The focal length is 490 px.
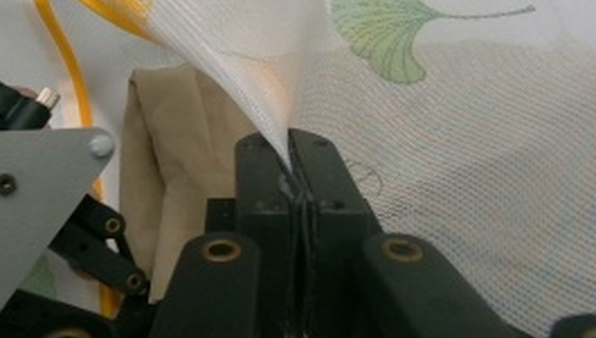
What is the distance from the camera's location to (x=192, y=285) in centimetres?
6.4

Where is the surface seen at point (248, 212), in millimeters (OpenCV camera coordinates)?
(-8, 7, 81)

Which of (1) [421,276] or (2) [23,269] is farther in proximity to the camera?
(2) [23,269]

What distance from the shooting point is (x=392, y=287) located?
6.7 centimetres

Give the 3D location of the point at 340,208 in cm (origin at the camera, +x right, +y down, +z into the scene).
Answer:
(0.7, 0.6, 8.3)

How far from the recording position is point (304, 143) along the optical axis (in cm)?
11.4

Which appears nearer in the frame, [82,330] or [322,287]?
[82,330]

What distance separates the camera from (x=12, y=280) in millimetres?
98

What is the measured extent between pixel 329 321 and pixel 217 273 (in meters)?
0.024

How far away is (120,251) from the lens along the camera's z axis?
183 millimetres

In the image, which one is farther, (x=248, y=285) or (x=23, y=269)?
(x=23, y=269)

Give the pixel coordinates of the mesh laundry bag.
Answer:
[486,77]

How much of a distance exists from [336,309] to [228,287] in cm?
2.4

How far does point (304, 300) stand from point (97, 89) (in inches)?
7.84

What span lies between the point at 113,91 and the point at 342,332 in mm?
200

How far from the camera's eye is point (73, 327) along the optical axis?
57 millimetres

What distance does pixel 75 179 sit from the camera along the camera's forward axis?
0.354 ft

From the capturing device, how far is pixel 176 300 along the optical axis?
2.41 inches
